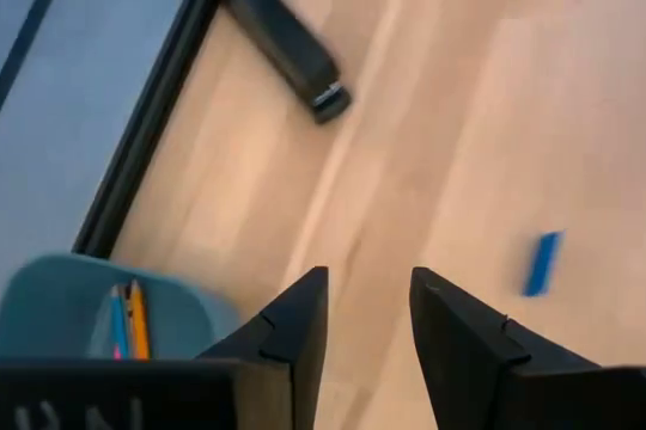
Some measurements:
Alignment to the orange pencil at x=135, y=296, two components please: lateral and vertical.
[1] 17.1 centimeters right, 10.7 centimeters down
[2] 17.1 centimeters right, 10.7 centimeters up
[3] 17.1 centimeters left, 10.7 centimeters up
[4] 17.1 centimeters left, 10.7 centimeters down
Answer: 4
Along the gripper's forward direction, how far do the fingertips have left to the blue-grey bin at x=53, y=317?
[1] 13.2 centimeters
[2] 28.9 centimeters
Answer: 1
Say whether the blue-grey bin at x=53, y=317 is left of the gripper.
[1] No
[2] Yes
Answer: 2
Up or down from the gripper's aim in the wrist cam: how far to the blue-grey bin at x=53, y=317?
[1] 10.2 centimeters down
[2] 10.2 centimeters up
Answer: 1
Going 10 centimeters along the direction the fingers point: short of the orange pencil at x=135, y=296 still?
[1] Yes
[2] No
Answer: 1
